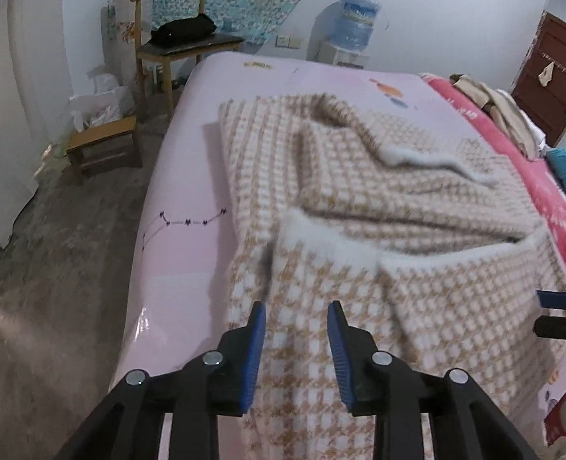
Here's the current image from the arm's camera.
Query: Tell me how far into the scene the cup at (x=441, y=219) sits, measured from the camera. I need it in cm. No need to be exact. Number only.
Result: No cup visible
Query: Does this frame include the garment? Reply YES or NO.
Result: YES
